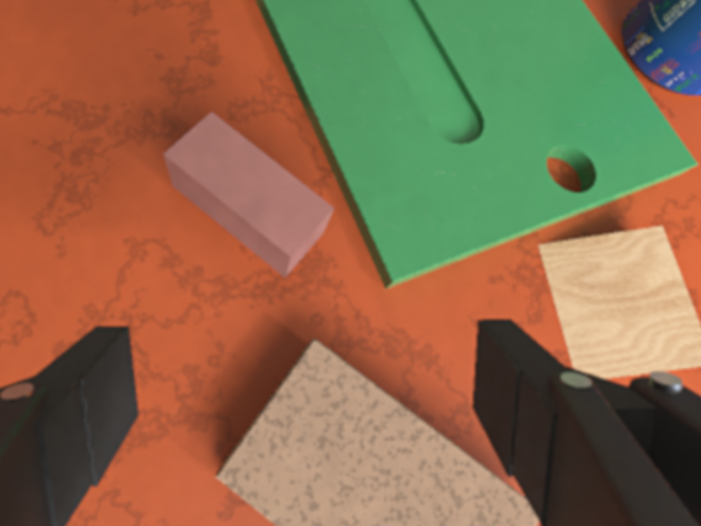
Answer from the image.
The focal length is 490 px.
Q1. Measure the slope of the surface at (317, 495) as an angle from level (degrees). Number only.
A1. 0

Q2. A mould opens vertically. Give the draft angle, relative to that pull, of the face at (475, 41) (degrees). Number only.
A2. 90

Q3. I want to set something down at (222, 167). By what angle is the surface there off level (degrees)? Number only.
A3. 0

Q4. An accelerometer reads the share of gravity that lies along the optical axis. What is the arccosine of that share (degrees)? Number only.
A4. 21

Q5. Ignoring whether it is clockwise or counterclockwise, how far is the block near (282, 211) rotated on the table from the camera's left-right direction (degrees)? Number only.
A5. 37

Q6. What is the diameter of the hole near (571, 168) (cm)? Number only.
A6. 3

